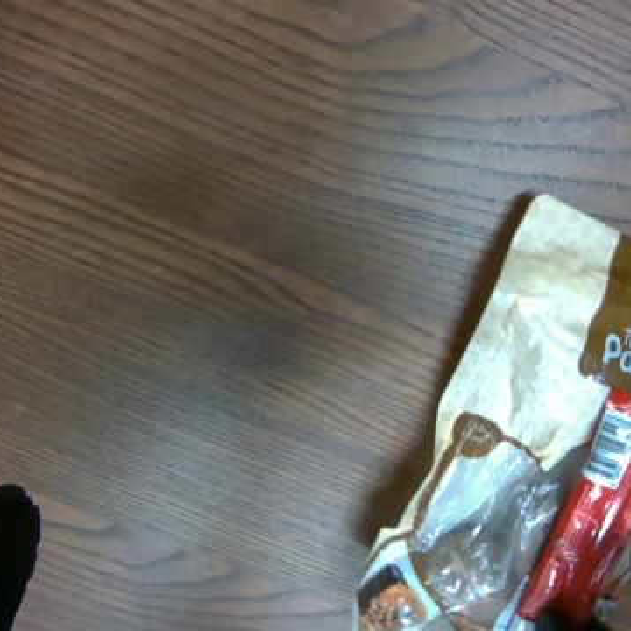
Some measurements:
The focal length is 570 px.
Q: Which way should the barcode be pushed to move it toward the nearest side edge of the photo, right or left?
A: Right
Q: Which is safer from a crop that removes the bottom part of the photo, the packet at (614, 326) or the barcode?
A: The packet
